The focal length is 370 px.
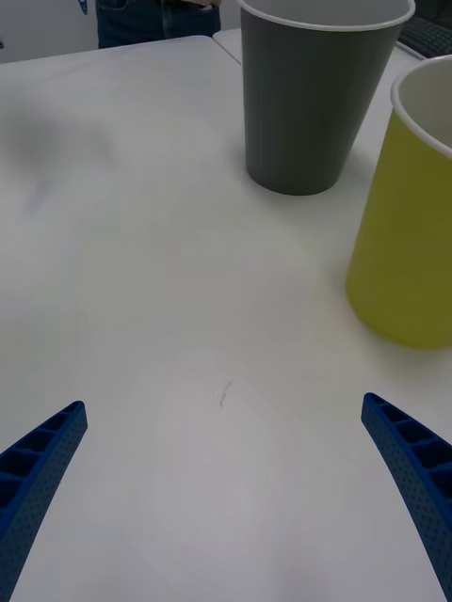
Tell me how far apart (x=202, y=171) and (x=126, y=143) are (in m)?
0.150

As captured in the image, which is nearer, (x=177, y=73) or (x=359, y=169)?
(x=359, y=169)

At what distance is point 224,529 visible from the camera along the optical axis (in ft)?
0.977

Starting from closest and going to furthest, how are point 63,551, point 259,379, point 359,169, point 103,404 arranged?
point 63,551 < point 103,404 < point 259,379 < point 359,169

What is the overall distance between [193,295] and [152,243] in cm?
10.3

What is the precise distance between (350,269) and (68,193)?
1.342 feet

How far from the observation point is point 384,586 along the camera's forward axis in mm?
283

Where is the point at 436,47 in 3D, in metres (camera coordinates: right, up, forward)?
(0.500, 0.599, 0.854)

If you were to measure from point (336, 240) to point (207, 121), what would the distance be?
0.360 metres

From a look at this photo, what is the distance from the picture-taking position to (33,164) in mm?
576

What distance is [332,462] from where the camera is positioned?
0.336 metres

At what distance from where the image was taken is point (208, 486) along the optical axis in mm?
316

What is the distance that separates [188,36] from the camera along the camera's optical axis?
0.949 meters

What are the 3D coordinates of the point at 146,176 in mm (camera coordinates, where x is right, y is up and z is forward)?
(-118, 199, 576)

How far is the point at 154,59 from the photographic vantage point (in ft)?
2.777

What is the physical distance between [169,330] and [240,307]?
87 millimetres

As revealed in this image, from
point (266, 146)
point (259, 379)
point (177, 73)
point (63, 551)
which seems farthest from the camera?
point (177, 73)

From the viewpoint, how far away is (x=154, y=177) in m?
0.576

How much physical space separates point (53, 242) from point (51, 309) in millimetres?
110

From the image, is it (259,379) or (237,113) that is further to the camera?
(237,113)

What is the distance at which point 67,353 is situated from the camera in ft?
1.266

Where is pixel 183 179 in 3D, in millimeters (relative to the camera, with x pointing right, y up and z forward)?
(-61, 195, 578)

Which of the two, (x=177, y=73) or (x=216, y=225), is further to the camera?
(x=177, y=73)
